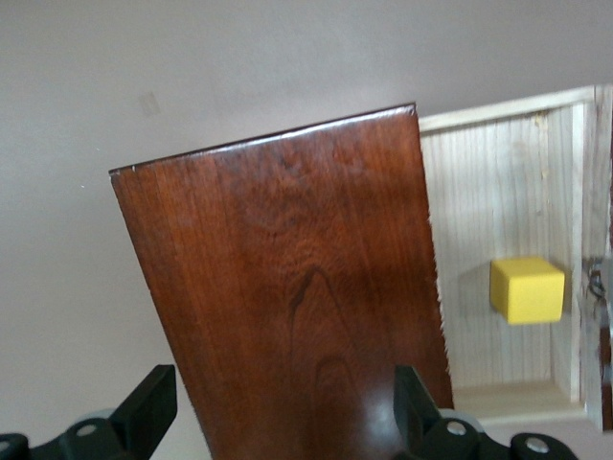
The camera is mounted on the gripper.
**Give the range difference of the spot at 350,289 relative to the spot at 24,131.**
Around -21.5cm.

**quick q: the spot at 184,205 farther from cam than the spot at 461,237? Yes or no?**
No.

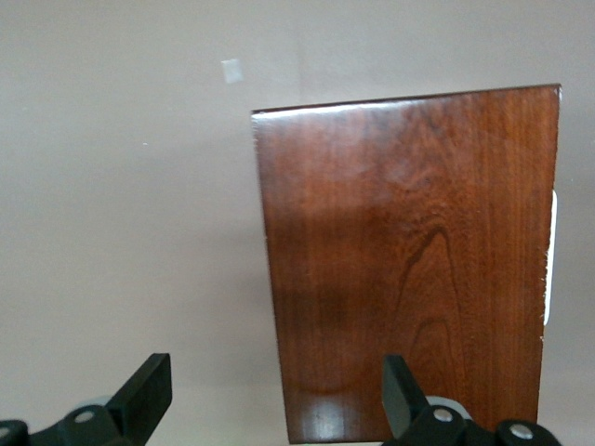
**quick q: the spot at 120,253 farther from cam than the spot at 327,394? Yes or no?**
Yes.

